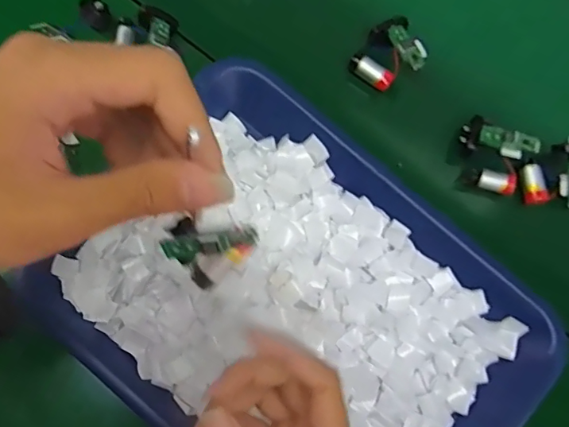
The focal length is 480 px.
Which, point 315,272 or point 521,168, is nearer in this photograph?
point 315,272

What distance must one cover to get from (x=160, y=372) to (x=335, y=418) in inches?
5.53

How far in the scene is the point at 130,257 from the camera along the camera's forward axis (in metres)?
0.331

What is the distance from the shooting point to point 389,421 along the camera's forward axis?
34.7 centimetres

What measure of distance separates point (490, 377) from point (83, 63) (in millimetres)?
357

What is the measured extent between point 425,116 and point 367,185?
0.247 meters

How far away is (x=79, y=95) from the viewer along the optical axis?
14.6 centimetres

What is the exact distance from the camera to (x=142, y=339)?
1.041ft

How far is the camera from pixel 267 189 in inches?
14.82

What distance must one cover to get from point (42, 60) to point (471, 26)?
0.520m

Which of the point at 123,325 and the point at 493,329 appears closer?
the point at 123,325

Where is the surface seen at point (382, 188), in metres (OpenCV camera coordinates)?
(0.071, -0.016, 0.385)

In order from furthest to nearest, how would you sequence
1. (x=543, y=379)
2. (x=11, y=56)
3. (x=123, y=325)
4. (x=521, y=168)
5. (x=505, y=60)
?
(x=505, y=60) > (x=521, y=168) > (x=543, y=379) > (x=123, y=325) > (x=11, y=56)

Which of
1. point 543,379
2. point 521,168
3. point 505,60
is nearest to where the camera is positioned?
point 543,379

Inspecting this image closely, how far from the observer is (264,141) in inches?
15.64

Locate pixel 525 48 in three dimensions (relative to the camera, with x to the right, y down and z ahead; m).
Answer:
(0.230, -0.157, 0.547)

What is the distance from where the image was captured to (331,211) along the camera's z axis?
385 mm

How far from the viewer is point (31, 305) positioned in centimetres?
29.4

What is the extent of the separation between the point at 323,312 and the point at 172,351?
0.114 metres

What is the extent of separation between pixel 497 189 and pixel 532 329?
114 mm

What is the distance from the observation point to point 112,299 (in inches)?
12.62

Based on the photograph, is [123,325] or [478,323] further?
[478,323]

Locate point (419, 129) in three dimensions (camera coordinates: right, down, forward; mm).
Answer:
(149, -92, 605)
